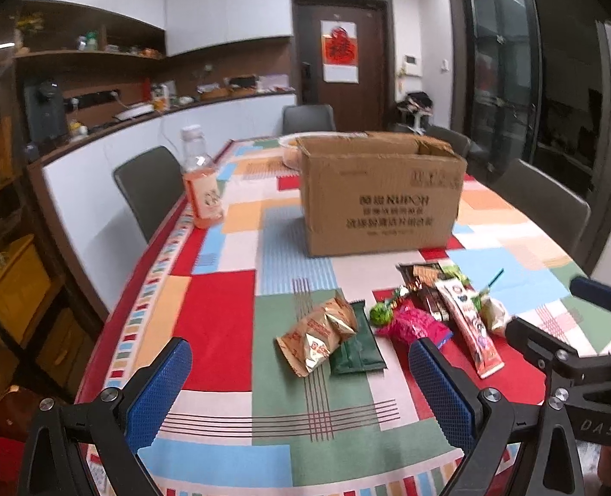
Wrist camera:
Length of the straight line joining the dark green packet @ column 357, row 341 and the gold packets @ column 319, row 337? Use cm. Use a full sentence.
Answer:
The distance of the dark green packet @ column 357, row 341 from the gold packets @ column 319, row 337 is about 4.8 cm.
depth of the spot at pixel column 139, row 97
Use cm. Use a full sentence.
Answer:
The spot at pixel column 139, row 97 appears at a camera distance of 164.4 cm.
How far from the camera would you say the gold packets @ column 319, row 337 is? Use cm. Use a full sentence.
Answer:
The gold packets @ column 319, row 337 is at a depth of 22.7 cm.
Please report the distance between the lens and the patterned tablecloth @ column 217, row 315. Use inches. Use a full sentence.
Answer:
Seen from the camera, the patterned tablecloth @ column 217, row 315 lies at a depth of 11.7 in.
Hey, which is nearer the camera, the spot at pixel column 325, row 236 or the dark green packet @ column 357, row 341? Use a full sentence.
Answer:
In this photo, of the spot at pixel column 325, row 236 and the dark green packet @ column 357, row 341, the one closer to the camera is the dark green packet @ column 357, row 341.
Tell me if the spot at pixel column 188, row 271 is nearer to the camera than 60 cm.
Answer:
Yes
